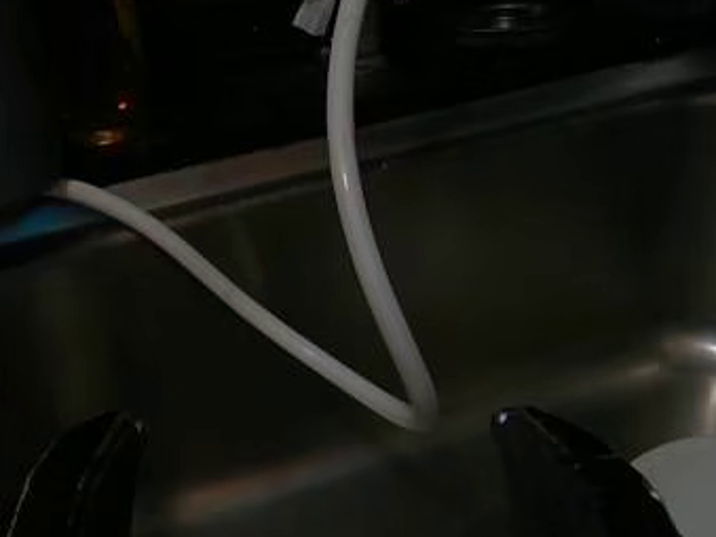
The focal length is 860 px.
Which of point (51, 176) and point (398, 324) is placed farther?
point (51, 176)

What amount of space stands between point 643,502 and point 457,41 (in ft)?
1.61

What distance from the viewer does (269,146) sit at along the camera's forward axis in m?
0.46

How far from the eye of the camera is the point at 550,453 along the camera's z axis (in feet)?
0.31

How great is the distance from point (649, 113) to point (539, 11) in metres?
0.10

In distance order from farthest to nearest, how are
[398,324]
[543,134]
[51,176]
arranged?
[543,134] → [51,176] → [398,324]

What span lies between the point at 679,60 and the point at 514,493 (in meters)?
0.50

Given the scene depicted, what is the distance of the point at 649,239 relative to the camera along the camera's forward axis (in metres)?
0.56

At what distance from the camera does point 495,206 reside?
0.51 metres

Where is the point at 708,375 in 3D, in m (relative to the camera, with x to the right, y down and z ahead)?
(0.222, 0.069, 0.573)

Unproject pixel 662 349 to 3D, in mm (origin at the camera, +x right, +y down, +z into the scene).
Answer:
(197, 54, 583)

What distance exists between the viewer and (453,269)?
508mm

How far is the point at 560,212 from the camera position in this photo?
0.53 m

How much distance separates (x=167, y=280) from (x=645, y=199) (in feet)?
0.97

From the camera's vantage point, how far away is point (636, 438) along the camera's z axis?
0.54 meters

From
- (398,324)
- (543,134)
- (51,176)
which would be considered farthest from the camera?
(543,134)

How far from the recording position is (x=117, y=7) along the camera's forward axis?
423 millimetres

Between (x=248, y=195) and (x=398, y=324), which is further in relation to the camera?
(x=248, y=195)

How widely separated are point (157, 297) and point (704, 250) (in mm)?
347

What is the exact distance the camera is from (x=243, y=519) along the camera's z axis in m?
0.49

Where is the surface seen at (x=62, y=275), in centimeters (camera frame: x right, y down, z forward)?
(-14.4, 0.3, 40.7)

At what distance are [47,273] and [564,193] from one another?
29.7cm

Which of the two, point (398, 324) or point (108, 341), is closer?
point (398, 324)
